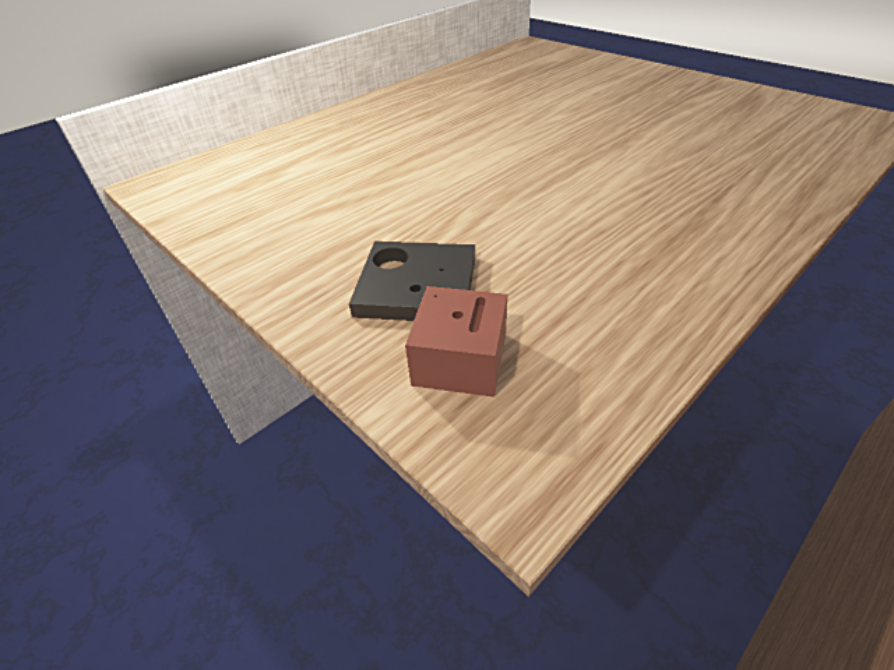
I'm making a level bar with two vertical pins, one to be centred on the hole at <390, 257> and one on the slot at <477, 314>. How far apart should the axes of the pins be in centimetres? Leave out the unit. 22.3
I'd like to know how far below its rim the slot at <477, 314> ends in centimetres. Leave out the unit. 1.3
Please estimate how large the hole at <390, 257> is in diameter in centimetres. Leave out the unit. 5.4
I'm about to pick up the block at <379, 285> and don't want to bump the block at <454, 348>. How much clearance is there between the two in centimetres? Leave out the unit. 0.9
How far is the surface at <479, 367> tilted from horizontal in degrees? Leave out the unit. 90
